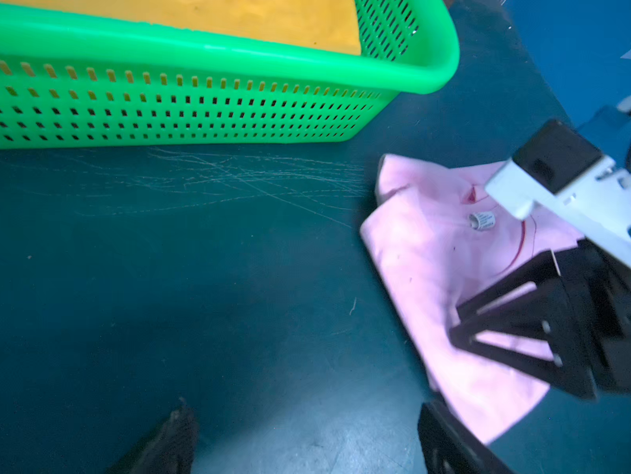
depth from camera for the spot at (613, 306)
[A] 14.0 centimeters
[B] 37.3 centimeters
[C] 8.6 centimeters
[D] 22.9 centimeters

A

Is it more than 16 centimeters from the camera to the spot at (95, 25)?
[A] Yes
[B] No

B

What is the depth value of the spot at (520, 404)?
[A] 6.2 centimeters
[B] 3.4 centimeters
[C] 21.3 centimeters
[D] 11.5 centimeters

C

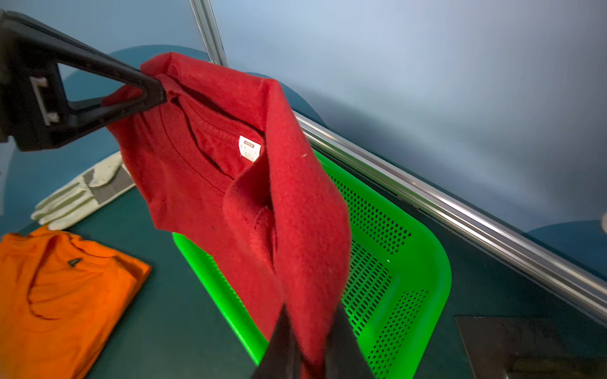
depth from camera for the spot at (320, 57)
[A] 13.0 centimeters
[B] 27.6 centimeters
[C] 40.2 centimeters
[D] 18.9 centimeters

C

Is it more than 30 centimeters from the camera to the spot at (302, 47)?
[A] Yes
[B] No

A

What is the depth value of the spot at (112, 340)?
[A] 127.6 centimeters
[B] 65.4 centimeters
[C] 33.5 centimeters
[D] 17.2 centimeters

C

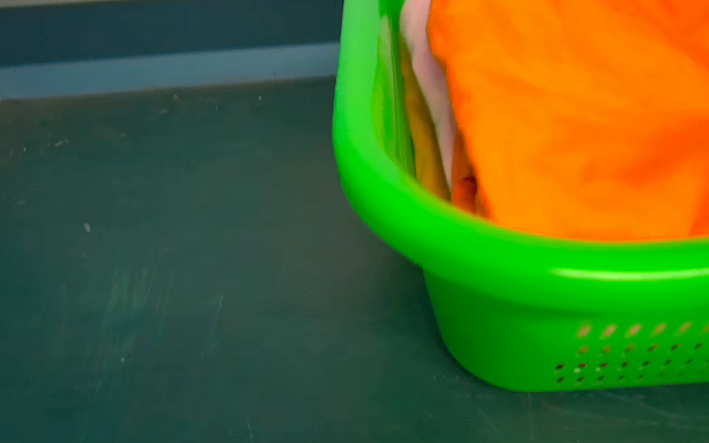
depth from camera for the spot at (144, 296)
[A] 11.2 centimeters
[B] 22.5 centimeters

B

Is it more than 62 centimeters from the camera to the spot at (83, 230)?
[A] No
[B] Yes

A

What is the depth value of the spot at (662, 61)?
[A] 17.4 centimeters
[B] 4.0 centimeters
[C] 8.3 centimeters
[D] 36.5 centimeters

A

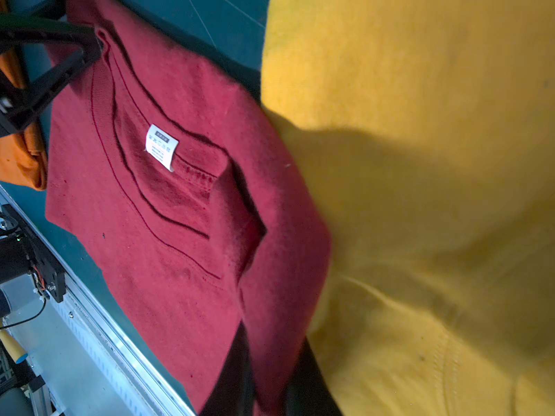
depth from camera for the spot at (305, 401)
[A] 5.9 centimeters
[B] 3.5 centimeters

A

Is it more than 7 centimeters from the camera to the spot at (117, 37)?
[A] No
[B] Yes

B

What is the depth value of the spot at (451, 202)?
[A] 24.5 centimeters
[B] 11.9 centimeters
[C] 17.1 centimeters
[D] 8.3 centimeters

D

